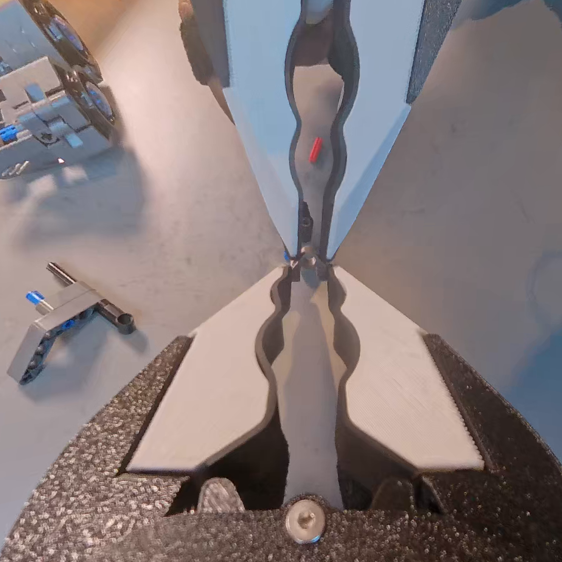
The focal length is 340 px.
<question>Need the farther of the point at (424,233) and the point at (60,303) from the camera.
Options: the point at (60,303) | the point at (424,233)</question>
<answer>the point at (424,233)</answer>
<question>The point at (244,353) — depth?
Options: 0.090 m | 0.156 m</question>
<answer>0.090 m</answer>
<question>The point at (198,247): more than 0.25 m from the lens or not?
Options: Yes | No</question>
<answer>No</answer>
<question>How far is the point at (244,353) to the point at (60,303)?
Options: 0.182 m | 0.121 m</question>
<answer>0.121 m</answer>
